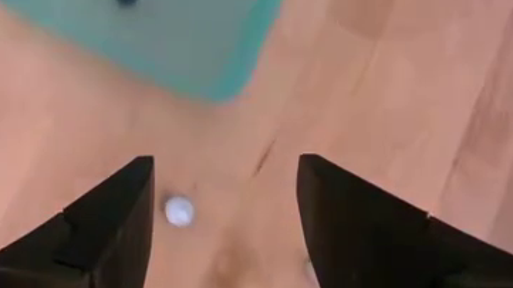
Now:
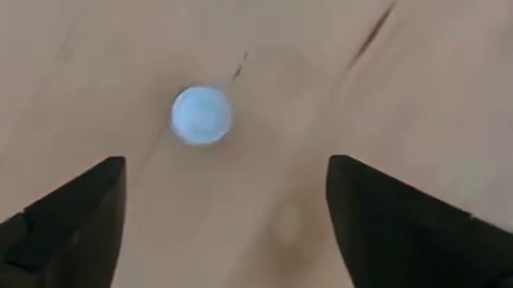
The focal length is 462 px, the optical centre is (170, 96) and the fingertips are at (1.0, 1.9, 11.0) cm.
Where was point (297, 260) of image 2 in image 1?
[231, 286]
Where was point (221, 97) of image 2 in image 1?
[188, 200]
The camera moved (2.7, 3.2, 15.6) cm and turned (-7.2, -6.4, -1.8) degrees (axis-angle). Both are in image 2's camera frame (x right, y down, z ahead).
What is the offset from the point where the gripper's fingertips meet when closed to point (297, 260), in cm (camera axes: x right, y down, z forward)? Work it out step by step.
In image 1: (231, 286)
Lens distortion: small
Without the rotation = (231, 286) rotated by (7.2, 6.4, 1.8) degrees = (276, 227)
Parallax in y = 227 - 260 = -33 px
Pixels from centre = 227 - 96 = 131 px
Depth = (focal length * move down - pixels from centre * move ahead) / parallax = (462 * 3.2 - 131 * 15.6) / (-33) = (1478.4 - 2043.6) / (-33) = -565.2 / (-33) = 17.1 cm
Right of the camera = (x - centre x) * depth / focal length = (297 - 170) * 17.1 / 462 = 4.7 cm
Down from the camera = (y - centre y) * depth / focal length = (260 - 96) * 17.1 / 462 = 6.1 cm
From the fingertips = (right, down, depth) - fingertips = (4.7, 6.1, 17.1) - (1.0, 1.9, 11.0) = (3.7, 4.2, 6.1) cm
Would closing now pinch that exact spot? no
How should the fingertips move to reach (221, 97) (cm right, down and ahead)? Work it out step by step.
In image 1: (188, 200)
Lens distortion: small
Without the rotation = (188, 200) rotated by (7.2, 6.4, 1.8) degrees = (237, 142)
Parallax in y = 142 - 97 = 45 px
Pixels from centre = 142 - 96 = 46 px
Depth = (focal length * move down - pixels from centre * move ahead) / parallax = (462 * 3.2 - 46 * 15.6) / 45 = (1478.4 - 717.6) / 45 = 760.8 / 45 = 16.9 cm
Right of the camera = (x - centre x) * depth / focal length = (221 - 170) * 16.9 / 462 = 1.9 cm
Down from the camera = (y - centre y) * depth / focal length = (97 - 96) * 16.9 / 462 = 0.0 cm
From the fingertips = (right, down, depth) - fingertips = (1.9, 0.0, 16.9) - (1.0, 1.9, 11.0) = (0.9, -1.9, 5.9) cm
Would closing now pinch that exact spot? no
